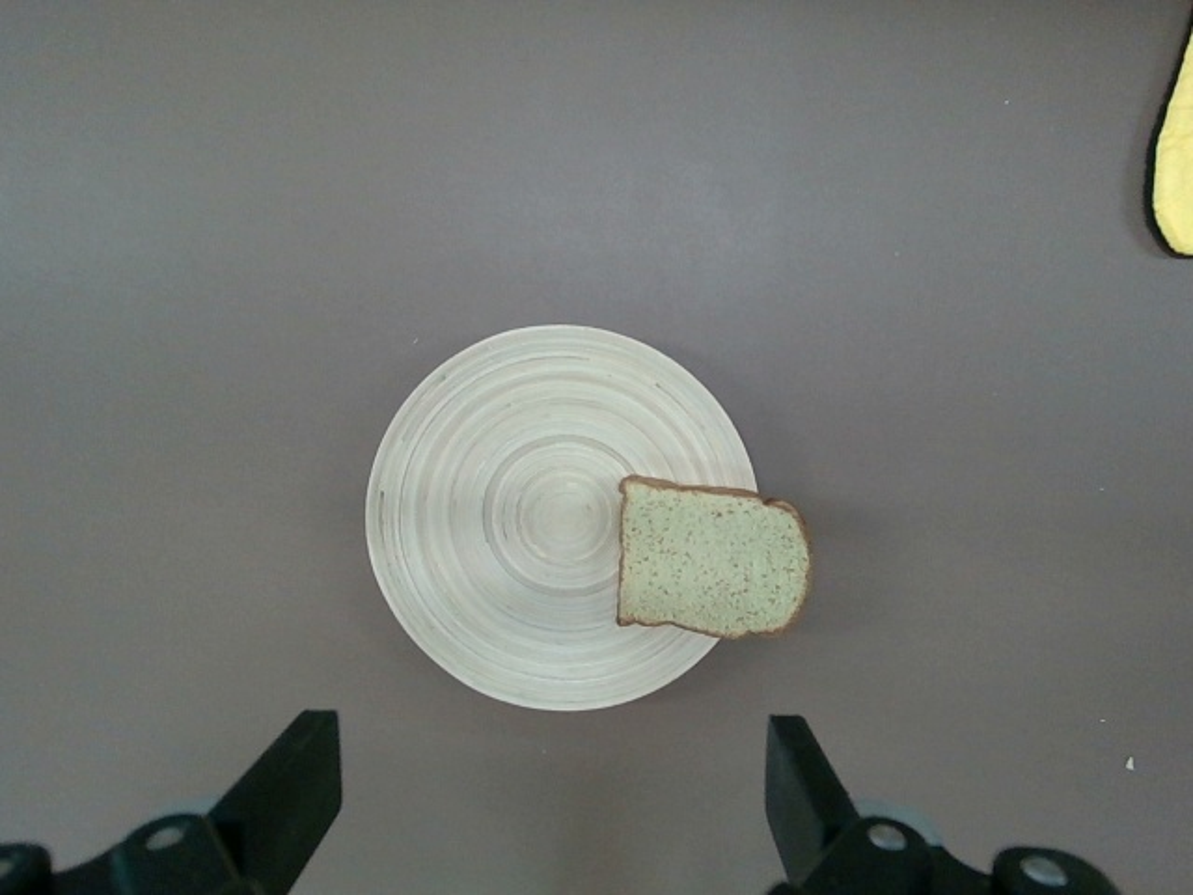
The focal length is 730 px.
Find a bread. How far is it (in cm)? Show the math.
Location: (714, 558)
Opposite edges: (622, 549), (810, 574)
Size in the image = sqrt((810 - 622)**2 + (574 - 549)**2) = 190 px
Actual size ~ 13.9 cm
Depth = focal length * actual size / size in the image = 730 * 13.9 / 190 = 53.4 cm
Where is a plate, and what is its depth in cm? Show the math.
Location: (507, 452)
Opposite edges: (507, 702), (599, 331)
Size in the image = sqrt((599 - 507)**2 + (702 - 331)**2) = 382 px
Actual size ~ 29.8 cm
Depth = focal length * actual size / size in the image = 730 * 29.8 / 382 = 56.9 cm
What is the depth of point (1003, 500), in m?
0.555
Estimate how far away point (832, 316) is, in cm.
54.2
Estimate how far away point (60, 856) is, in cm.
65.6
